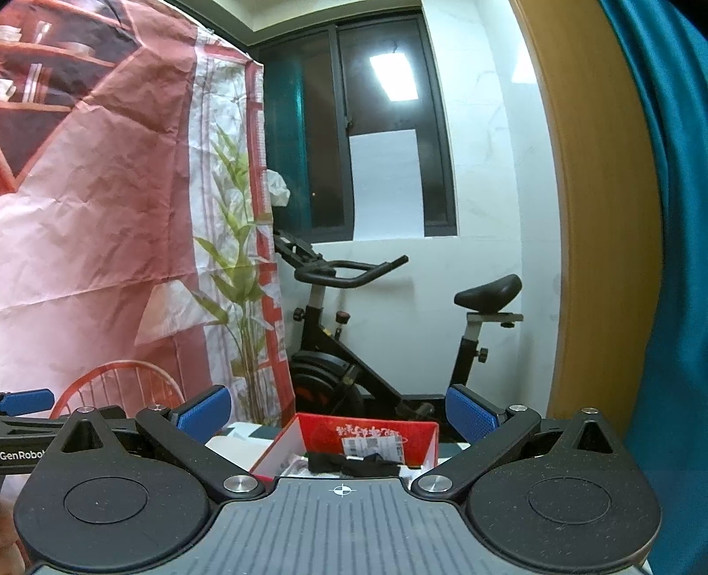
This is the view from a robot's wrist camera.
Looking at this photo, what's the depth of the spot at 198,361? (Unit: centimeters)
78 centimeters
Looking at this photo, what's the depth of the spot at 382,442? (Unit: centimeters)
65 centimeters
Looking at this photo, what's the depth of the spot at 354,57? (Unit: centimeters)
139 centimeters
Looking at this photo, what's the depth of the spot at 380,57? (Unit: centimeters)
135 centimeters
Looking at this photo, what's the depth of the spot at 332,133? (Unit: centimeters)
154 centimeters
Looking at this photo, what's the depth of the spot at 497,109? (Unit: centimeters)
110 centimeters
